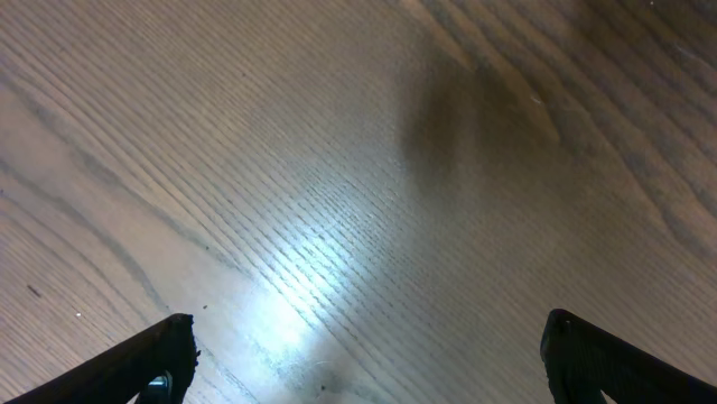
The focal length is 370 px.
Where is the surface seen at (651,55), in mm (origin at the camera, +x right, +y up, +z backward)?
(146, 74, -180)

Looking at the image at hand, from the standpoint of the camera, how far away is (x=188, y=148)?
23.0cm

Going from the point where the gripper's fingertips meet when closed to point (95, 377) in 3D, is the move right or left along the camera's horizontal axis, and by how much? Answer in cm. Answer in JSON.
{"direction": "left", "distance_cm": 4.5}

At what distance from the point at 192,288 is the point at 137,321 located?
0.177 feet

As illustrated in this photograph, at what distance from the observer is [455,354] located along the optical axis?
0.221m

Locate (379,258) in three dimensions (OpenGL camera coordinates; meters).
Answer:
(0.011, -0.034, -0.221)

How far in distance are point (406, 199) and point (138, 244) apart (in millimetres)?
184

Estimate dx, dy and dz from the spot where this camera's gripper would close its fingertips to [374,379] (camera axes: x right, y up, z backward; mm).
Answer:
(10, -80, -138)

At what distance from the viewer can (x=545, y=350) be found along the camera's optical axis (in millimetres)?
95

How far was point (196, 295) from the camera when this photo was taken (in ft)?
0.806

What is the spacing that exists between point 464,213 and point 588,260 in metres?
0.073

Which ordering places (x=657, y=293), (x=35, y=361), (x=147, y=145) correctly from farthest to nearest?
(x=35, y=361)
(x=147, y=145)
(x=657, y=293)

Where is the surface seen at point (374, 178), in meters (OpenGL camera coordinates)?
(0.008, 0.014, -0.214)

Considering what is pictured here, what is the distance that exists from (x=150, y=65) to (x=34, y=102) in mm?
93

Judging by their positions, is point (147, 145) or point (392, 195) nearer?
point (392, 195)

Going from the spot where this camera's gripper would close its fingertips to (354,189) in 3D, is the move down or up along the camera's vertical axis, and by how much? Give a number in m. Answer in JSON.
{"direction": "up", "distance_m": 0.042}

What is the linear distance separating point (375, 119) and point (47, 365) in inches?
12.30

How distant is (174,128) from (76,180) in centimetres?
8.5

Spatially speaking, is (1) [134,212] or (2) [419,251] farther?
(1) [134,212]

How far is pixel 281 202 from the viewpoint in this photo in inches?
8.86

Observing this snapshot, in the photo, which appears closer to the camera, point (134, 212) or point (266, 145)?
point (266, 145)

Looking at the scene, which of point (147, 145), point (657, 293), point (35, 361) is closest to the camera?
point (657, 293)

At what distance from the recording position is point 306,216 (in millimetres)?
224

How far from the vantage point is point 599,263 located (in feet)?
0.656

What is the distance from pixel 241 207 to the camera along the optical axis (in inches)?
9.06

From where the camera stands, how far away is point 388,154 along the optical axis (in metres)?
0.210

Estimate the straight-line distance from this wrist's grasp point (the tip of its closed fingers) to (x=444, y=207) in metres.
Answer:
0.128
